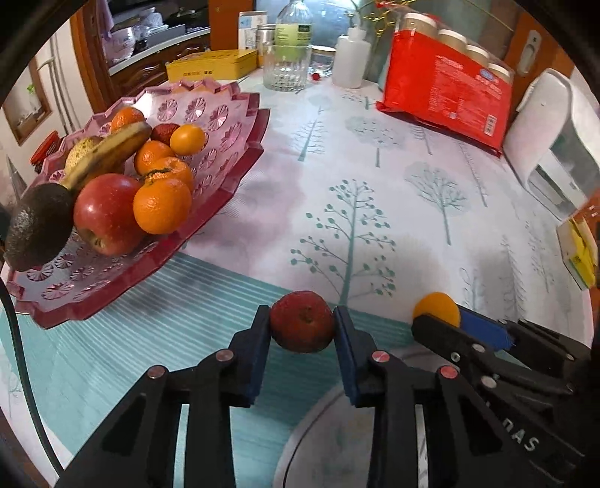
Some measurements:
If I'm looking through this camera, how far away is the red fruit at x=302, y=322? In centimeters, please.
About 10.5 centimeters from the camera.
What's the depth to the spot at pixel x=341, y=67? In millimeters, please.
Maybe 325 millimeters.
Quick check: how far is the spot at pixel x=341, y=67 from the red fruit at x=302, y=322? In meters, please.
Straight line: 0.453 meters.
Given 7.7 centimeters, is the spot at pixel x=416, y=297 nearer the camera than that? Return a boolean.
false
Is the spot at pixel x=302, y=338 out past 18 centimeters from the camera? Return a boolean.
false
